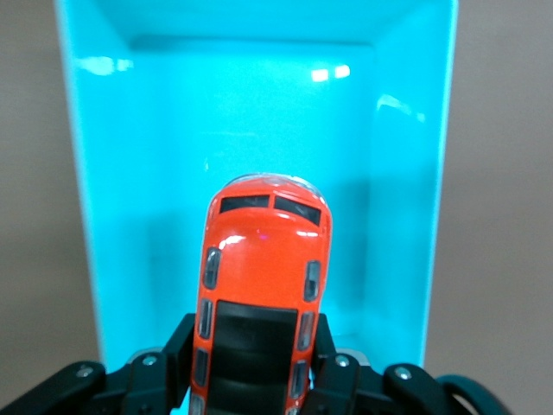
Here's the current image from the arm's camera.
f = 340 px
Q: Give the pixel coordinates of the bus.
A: x=260, y=285
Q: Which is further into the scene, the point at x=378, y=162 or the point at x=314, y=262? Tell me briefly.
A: Farther: the point at x=378, y=162
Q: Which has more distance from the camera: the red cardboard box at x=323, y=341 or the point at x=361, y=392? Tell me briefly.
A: No red cardboard box in view, so I can't say.
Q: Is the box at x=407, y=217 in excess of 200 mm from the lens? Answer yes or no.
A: Yes
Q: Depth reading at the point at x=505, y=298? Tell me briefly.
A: The point at x=505, y=298 sits about 391 mm away.
